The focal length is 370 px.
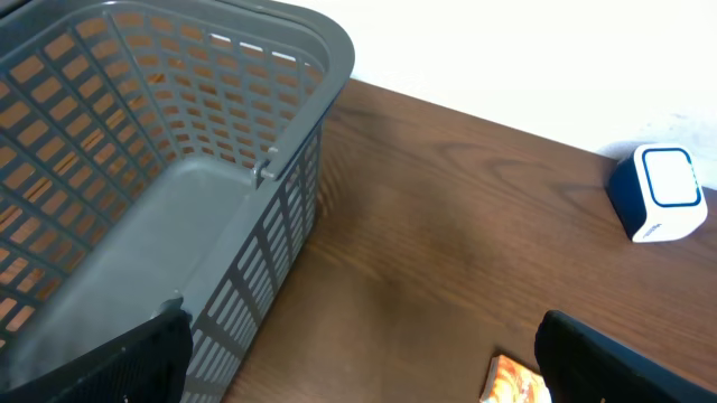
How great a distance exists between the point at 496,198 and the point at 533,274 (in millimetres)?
126

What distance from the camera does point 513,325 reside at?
0.46m

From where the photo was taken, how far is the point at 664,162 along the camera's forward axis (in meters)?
0.50

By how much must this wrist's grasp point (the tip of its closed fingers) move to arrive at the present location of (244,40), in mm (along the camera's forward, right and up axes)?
(249, -110, 188)

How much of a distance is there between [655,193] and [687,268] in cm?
12.3

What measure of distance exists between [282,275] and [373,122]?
13.07 inches

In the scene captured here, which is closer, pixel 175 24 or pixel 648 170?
pixel 175 24

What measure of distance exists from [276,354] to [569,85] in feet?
1.84

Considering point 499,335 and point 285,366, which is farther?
point 499,335

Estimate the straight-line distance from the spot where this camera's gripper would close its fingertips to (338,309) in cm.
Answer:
38.0

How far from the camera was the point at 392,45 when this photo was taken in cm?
61.1

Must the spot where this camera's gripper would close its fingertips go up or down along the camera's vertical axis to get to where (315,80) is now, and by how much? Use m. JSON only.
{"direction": "up", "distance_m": 0.149}

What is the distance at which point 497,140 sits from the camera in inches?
24.48

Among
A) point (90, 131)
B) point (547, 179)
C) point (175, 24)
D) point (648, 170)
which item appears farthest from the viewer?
point (547, 179)

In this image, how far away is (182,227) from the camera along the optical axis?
49.8 cm

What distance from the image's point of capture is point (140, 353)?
0.08m

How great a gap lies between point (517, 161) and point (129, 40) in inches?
21.99

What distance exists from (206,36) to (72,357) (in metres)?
0.39

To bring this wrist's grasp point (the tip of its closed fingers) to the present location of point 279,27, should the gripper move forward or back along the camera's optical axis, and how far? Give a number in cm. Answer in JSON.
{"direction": "forward", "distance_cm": 22.6}

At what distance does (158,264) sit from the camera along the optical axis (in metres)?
0.47

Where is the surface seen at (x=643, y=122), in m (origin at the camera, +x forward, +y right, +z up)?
(0.545, 0.427, 0.121)

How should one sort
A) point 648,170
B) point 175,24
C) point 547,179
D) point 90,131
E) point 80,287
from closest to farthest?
point 175,24, point 90,131, point 80,287, point 648,170, point 547,179

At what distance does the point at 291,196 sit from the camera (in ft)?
1.09

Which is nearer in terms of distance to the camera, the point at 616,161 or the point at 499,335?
the point at 499,335

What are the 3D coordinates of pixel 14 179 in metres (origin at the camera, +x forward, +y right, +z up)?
(0.339, -0.327, 0.021)

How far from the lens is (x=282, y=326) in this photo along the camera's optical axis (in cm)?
44.7

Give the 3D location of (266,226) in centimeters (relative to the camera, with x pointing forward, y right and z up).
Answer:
(27.7, -7.3, -1.9)
